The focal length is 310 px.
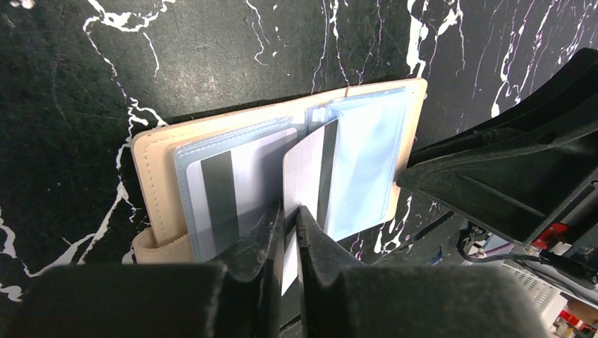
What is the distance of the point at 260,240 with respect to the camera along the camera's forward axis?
0.315 feet

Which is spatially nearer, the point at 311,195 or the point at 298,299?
the point at 311,195

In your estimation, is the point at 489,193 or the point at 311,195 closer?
the point at 311,195

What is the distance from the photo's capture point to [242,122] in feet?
0.407

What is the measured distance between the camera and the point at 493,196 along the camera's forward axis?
18.2cm

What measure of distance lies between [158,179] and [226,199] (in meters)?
0.029

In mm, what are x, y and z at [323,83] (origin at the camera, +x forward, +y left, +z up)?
(144, -14, 42)

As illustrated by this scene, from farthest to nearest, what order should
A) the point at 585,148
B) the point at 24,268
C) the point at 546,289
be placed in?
the point at 546,289, the point at 585,148, the point at 24,268

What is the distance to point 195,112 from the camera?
113 millimetres

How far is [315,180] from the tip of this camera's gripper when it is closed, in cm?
2.0

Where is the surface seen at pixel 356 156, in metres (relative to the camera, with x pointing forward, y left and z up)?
(0.172, -0.035, 0.009)

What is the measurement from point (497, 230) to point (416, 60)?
4.50 inches

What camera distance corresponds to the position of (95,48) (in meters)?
0.087

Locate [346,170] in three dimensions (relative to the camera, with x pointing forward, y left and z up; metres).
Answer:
(0.171, -0.030, 0.001)

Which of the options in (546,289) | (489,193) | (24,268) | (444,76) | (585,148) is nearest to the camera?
(24,268)

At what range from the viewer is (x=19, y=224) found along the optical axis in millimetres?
95

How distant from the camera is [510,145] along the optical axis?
16.3cm

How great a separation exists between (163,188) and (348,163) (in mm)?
98

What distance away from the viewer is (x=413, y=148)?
8.70 inches

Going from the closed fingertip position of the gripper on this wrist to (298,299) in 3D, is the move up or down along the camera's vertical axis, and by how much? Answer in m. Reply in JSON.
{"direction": "down", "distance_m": 0.074}

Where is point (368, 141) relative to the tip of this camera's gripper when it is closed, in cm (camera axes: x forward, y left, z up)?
(2.3, -4.5, 3.5)

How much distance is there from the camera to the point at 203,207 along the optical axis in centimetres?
12.4

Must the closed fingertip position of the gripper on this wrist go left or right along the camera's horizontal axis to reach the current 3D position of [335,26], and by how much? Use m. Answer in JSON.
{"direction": "right", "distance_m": 0.021}

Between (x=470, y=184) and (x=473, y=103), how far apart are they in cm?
10.0

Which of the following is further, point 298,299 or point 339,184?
point 298,299

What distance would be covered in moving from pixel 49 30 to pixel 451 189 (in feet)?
0.666

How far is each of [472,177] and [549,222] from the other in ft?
0.142
